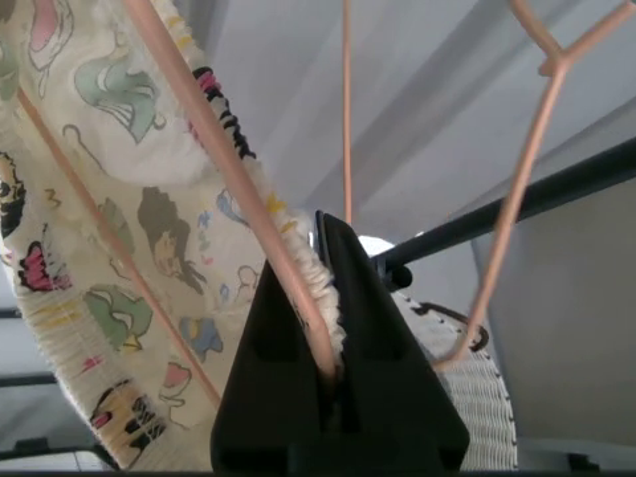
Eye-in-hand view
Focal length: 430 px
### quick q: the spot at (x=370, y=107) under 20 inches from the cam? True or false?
False.

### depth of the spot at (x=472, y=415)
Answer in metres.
0.875

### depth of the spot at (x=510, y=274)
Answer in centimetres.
145.2

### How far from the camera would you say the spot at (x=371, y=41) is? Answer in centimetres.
60.0

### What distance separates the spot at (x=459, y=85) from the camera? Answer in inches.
27.0

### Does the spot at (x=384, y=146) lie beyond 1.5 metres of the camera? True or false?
False.

